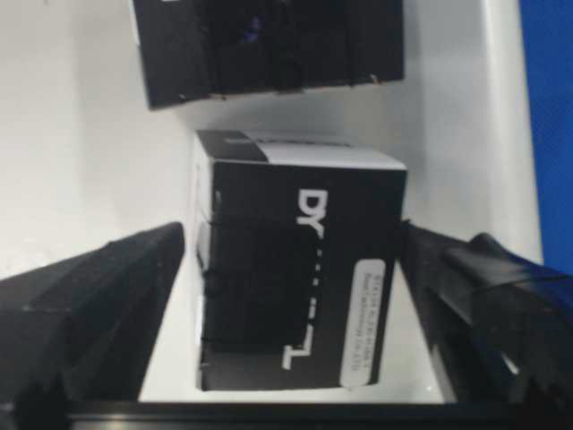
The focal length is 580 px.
Is the point at (461, 138) nearer the camera than the black box at (295, 296) is?
Options: No | Yes
No

Report the depth value at the point at (12, 299).
Options: 0.31 m | 0.09 m | 0.17 m
0.09 m

How much more remote from the camera is the point at (386, 377) than the point at (484, 47)?
Options: 0.03 m | 0.05 m
0.05 m

Guess how far the point at (94, 174) is from the lens.
Options: 0.17 m | 0.04 m | 0.08 m
0.17 m

How far away does the point at (33, 201) sit from the point where this was shot?
Options: 0.17 m | 0.08 m
0.17 m

I want to know how far the point at (568, 293) is from the camera.
Options: 0.09 m | 0.06 m
0.09 m

